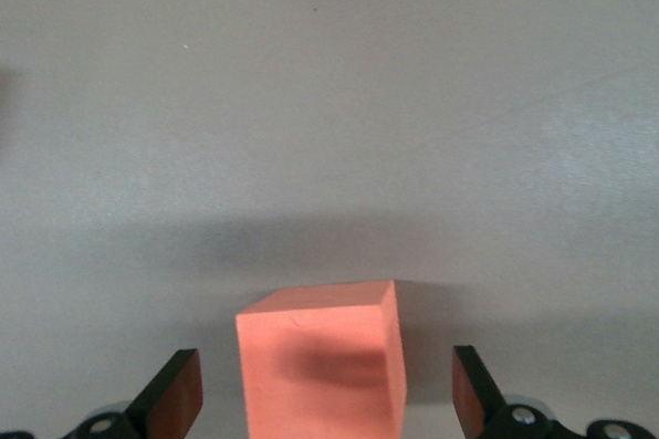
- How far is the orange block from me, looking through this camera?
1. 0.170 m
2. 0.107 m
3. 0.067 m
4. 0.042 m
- 1
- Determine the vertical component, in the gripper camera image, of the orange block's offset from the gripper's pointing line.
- down: 0.008 m
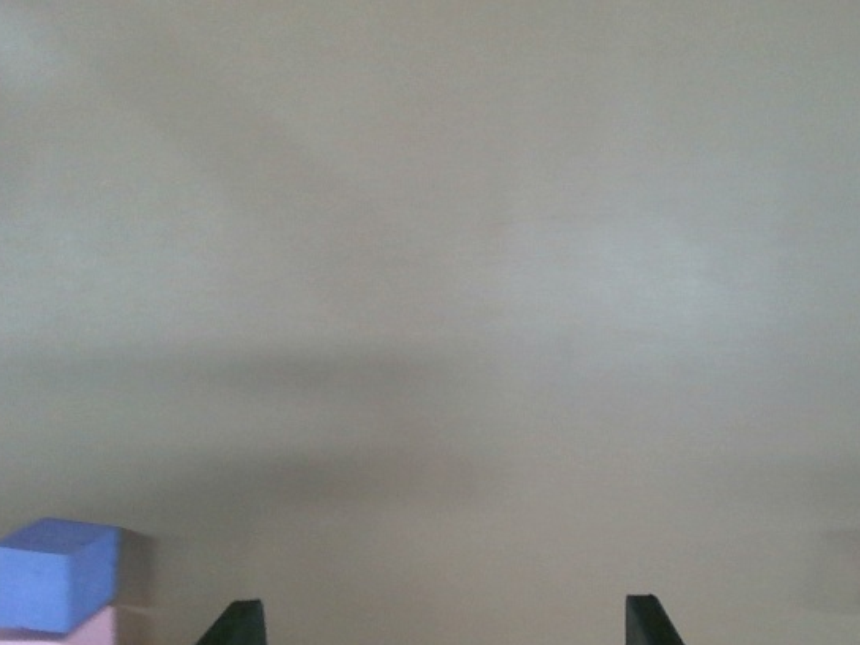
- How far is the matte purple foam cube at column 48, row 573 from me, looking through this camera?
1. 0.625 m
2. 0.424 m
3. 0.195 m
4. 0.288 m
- 2
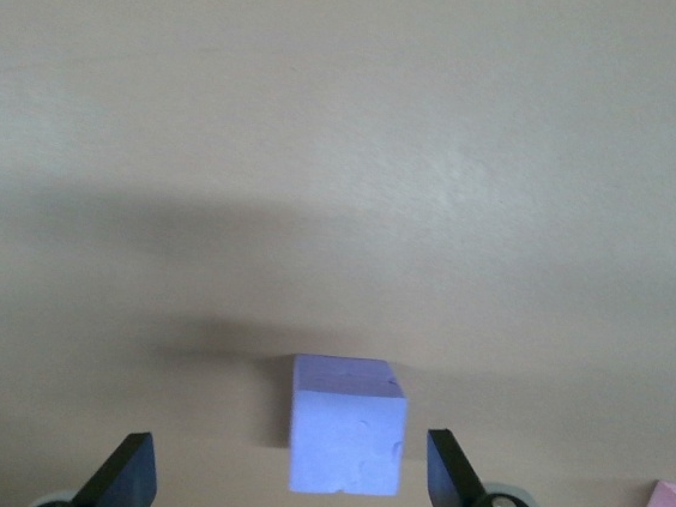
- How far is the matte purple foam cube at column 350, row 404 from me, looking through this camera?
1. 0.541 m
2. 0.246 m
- 2
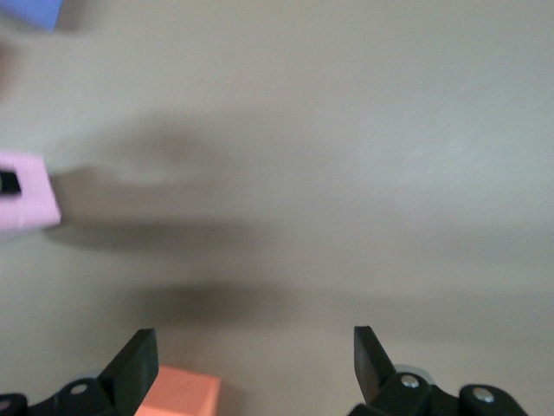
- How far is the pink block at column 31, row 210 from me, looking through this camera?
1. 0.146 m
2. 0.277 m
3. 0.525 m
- 2
